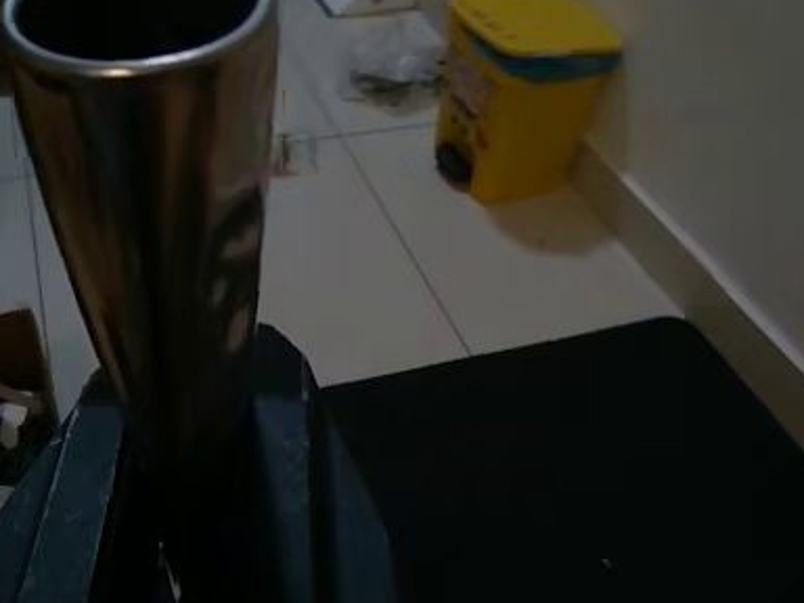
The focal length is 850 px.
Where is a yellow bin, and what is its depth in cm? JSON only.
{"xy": [530, 57], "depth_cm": 118.1}
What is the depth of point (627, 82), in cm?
125.4
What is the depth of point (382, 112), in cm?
155.4
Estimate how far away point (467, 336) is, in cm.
115.5
